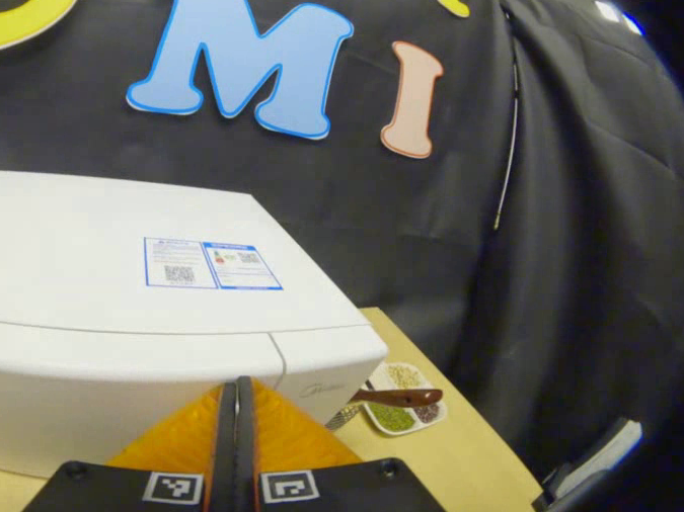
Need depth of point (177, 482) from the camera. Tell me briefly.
Around 56 mm.
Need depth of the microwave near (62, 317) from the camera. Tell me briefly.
Around 108 mm.
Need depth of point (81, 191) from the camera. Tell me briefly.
Around 226 mm.
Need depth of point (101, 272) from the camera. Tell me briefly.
Around 149 mm.
